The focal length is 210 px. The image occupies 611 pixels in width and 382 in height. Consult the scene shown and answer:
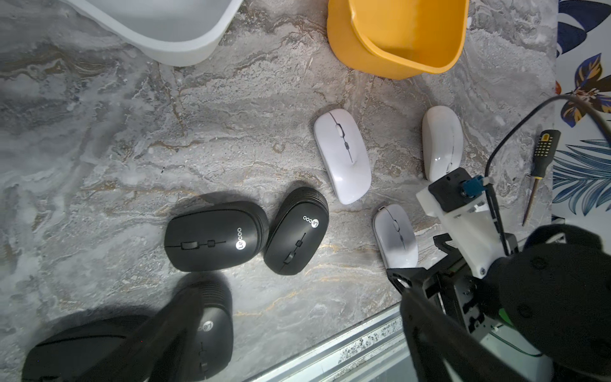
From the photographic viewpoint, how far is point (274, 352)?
10.48 inches

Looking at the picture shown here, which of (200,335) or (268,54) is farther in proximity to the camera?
(268,54)

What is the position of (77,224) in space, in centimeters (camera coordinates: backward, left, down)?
(-18.4, 19.4, 3.3)

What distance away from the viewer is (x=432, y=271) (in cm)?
22.0

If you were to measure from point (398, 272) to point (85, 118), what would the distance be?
0.35 meters

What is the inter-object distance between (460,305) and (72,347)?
0.33m

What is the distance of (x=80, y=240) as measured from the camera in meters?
0.18

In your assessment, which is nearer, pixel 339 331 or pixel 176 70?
pixel 176 70

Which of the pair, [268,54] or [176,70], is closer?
[176,70]

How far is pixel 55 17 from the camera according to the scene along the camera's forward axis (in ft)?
0.55

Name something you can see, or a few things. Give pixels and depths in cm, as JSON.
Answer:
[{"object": "screwdriver", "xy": [538, 172], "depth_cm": 44.3}]

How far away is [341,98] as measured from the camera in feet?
0.89

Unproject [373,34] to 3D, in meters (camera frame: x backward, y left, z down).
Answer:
(-0.280, -0.093, -0.182)

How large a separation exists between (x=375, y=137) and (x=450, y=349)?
259 mm

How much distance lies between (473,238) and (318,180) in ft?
0.55

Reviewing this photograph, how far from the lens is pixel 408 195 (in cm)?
32.7

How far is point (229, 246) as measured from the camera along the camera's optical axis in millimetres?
203

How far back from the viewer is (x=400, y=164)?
31.6 centimetres
